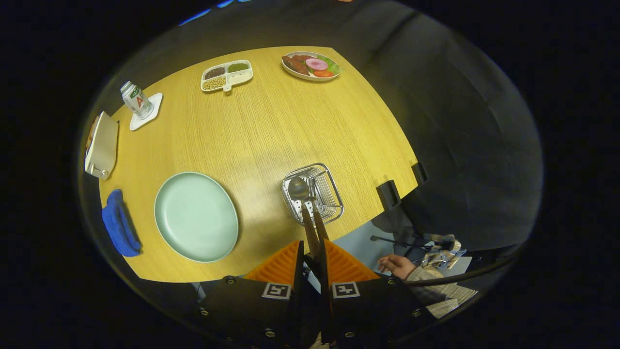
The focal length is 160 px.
Query: Quick one: the food plate at pixel (310,66) nearer the lens than the spot at (362,257)? Return a boolean.
Result: true
Query: What is the distance between the food plate at pixel (310,66) and the spot at (379,236), measured point to point?
Result: The food plate at pixel (310,66) and the spot at (379,236) sit about 56.3 inches from each other.
Query: Is the spot at (379,236) more distant from the camera than 20 inches? Return a boolean.
Result: true
Query: How far back from the lens is the spot at (372,228)?
Result: Looking through the camera, the spot at (372,228) is about 48.0 inches away.
Query: Who's closer to the camera, the spot at (357,67) or the spot at (262,73)?
Result: Between the spot at (357,67) and the spot at (262,73), the one that comes first in depth is the spot at (262,73).
Query: Give me the depth of the spot at (249,262).
Result: Measured from the camera, the spot at (249,262) is 10.1 inches away.
Query: what depth is the spot at (374,210) at
Result: The scene depth at the spot at (374,210) is 14.9 inches.
